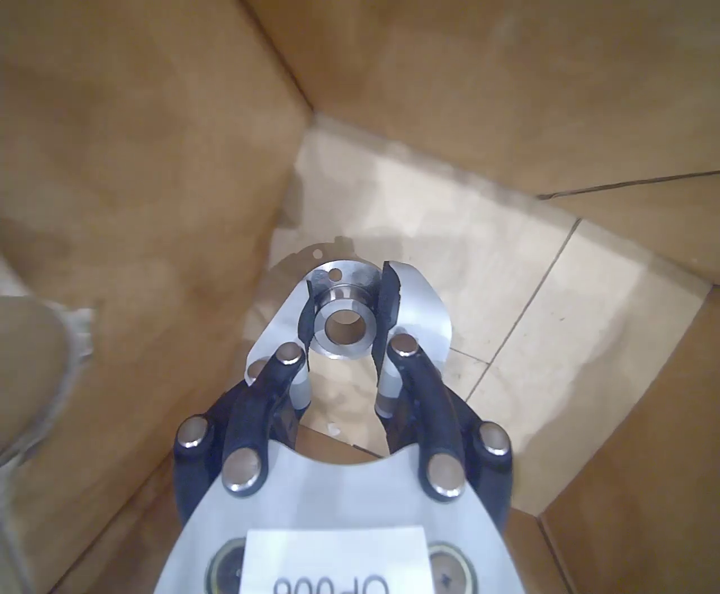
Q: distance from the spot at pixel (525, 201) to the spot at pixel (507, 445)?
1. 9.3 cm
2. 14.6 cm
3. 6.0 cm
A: 2
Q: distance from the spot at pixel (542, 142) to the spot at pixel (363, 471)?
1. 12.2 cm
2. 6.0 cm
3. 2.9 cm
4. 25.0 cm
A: 1
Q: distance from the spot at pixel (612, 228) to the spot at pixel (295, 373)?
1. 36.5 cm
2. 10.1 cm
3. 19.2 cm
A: 3
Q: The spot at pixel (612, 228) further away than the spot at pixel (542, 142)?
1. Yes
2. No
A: 1
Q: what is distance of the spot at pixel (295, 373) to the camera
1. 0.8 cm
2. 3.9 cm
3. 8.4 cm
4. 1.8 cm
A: 3
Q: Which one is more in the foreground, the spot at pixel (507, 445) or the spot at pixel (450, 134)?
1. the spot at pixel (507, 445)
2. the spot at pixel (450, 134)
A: 1
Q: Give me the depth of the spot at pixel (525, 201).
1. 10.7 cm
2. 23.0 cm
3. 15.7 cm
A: 3
